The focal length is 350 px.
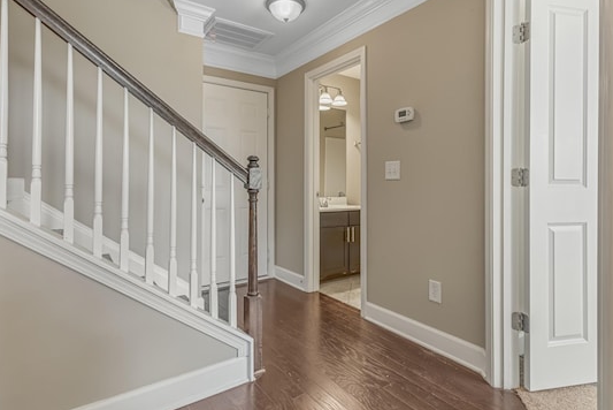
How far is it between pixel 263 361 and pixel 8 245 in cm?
144

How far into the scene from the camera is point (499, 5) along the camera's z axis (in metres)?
1.78

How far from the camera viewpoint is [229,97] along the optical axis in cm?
365

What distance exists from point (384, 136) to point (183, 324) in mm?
1878

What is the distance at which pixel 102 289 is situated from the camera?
1.51 metres

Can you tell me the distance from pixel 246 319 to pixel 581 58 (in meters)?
2.26

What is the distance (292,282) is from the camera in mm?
3721

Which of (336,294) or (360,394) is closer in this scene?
(360,394)

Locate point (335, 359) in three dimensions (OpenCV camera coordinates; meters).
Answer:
(0.18, 0.95, 2.16)

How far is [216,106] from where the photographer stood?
358 centimetres

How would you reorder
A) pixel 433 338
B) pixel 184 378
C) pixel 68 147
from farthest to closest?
pixel 433 338 → pixel 184 378 → pixel 68 147

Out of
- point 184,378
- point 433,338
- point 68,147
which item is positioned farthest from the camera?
point 433,338

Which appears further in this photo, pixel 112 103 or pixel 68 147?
pixel 112 103

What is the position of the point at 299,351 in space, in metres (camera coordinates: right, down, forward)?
(-0.04, 0.95, 2.26)

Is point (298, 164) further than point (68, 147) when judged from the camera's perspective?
Yes

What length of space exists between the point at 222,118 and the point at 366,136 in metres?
1.64

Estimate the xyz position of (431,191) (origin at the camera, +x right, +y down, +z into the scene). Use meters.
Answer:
(0.83, -0.09, 2.28)

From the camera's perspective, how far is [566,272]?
1800 mm

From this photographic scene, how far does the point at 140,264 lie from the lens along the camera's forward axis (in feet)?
7.54

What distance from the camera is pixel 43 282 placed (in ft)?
4.59

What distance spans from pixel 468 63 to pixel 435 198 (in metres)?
0.83

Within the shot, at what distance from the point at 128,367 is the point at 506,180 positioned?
2059 millimetres

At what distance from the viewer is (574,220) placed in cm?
180
